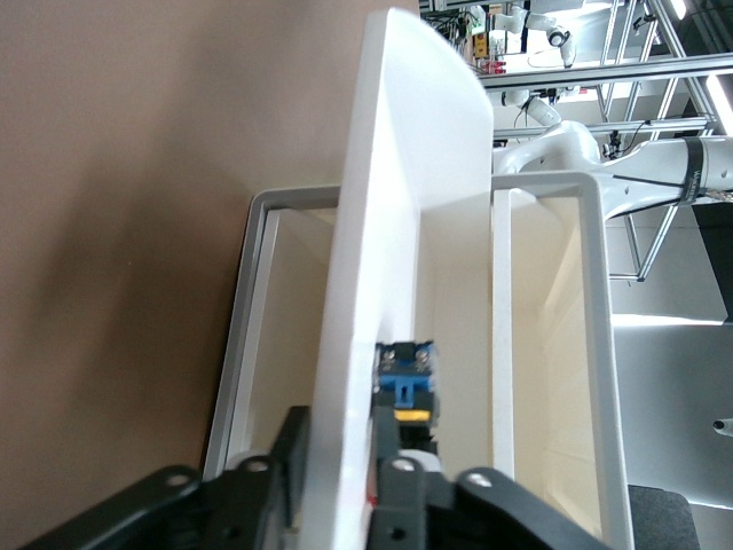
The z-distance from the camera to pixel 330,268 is 6.1 inches.
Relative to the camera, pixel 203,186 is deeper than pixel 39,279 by 4.8 inches.
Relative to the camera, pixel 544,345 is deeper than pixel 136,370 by 11.7 inches.
